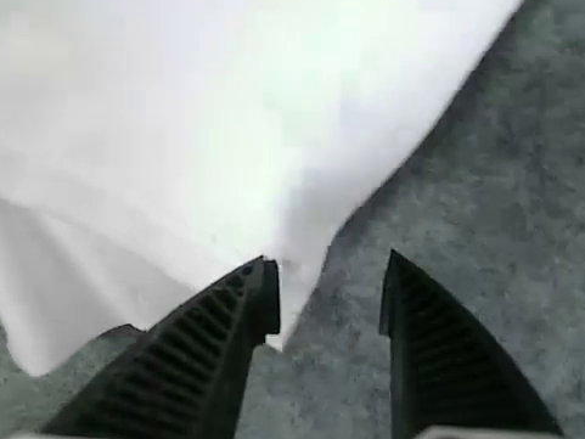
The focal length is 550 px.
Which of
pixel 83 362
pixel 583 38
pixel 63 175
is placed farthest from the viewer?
pixel 83 362

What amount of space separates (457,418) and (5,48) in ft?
0.47

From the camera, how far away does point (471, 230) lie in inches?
6.30

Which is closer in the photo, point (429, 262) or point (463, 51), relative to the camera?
point (463, 51)

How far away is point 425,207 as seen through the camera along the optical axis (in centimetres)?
15.8

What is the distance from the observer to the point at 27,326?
186 millimetres

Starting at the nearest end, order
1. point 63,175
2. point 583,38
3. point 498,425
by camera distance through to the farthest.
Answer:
point 498,425, point 583,38, point 63,175

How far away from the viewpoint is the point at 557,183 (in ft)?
0.49

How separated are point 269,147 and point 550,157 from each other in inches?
3.02

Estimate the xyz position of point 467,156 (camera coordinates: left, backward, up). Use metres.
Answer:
(-0.048, -0.149, 0.017)

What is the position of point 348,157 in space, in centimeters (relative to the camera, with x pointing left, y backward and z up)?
(-1.5, -15.1, 1.7)

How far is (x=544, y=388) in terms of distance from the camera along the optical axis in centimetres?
18.6

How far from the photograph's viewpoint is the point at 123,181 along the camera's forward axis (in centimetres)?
16.5

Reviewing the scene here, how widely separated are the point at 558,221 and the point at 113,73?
0.13 m

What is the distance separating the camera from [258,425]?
0.20 m

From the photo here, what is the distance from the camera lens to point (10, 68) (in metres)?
0.15

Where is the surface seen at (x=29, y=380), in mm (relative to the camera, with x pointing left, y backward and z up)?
(94, -205, -57)

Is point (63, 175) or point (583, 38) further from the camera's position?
point (63, 175)

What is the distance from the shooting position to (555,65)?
0.444ft

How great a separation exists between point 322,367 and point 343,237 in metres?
0.05

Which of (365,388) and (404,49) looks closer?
(404,49)

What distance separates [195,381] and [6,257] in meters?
0.11

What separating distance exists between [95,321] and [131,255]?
0.097ft
